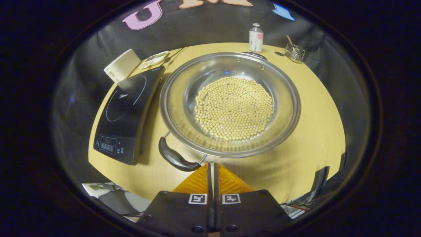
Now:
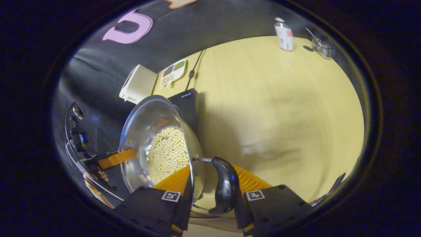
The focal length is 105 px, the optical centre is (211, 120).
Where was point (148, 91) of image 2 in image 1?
[128, 71]
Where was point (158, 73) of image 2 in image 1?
[142, 60]
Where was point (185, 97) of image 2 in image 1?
[154, 71]
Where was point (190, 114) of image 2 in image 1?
[153, 81]
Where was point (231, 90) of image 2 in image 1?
hidden
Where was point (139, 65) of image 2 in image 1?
[130, 49]
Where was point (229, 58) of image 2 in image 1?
[202, 53]
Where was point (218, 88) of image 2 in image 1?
hidden
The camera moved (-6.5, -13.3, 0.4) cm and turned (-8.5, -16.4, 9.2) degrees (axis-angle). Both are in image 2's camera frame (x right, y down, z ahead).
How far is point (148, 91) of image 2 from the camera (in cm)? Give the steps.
Same point in image 1: (128, 71)
Lens distortion: too large to triangulate
Estimated depth: about 48.1 cm
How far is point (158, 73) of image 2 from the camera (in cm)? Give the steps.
Same point in image 1: (142, 60)
Lens distortion: too large to triangulate
Estimated depth: about 54.9 cm
